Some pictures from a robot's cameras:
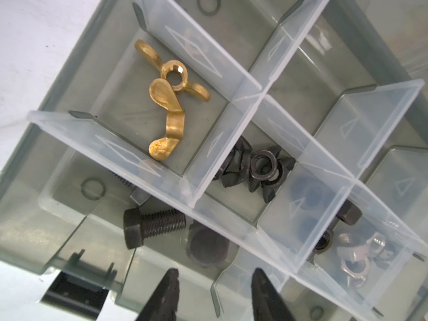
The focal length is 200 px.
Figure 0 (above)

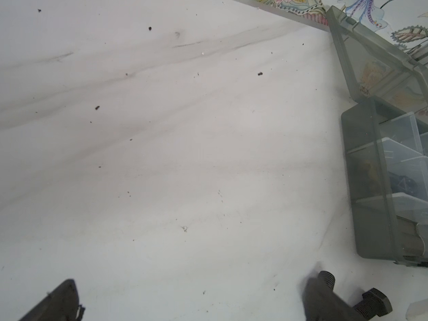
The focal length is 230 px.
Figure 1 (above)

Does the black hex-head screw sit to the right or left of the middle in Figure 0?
left
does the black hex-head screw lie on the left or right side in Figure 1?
right
